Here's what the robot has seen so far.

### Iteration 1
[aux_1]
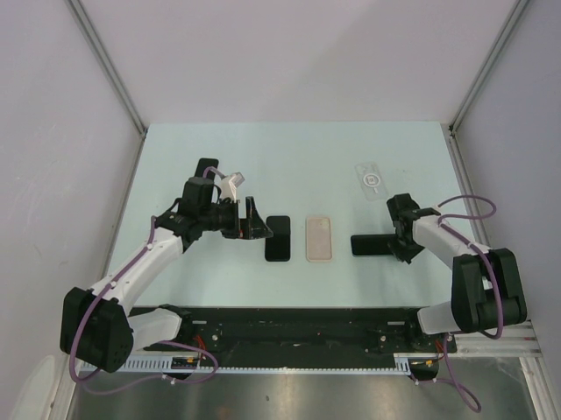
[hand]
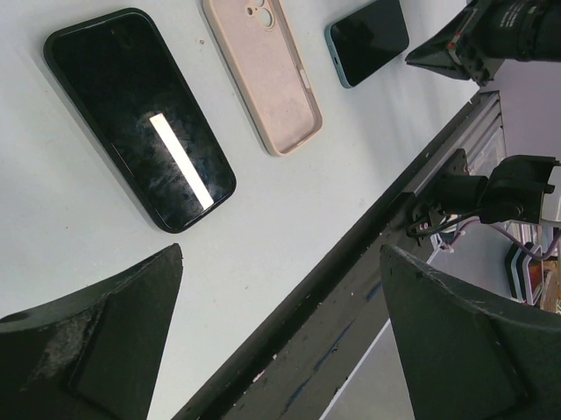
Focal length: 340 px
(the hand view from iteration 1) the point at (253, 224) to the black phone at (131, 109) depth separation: 87 millimetres.

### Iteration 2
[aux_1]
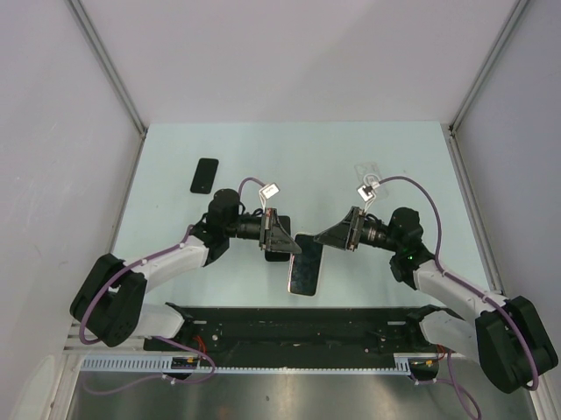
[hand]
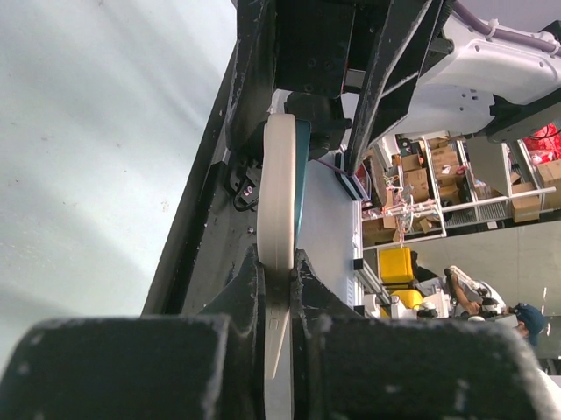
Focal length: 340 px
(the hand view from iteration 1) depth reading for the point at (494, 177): 466 millimetres.
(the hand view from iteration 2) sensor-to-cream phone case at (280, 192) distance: 110 millimetres.
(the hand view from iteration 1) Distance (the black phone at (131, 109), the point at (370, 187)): 299 millimetres.
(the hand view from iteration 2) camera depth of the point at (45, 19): 273 millimetres.
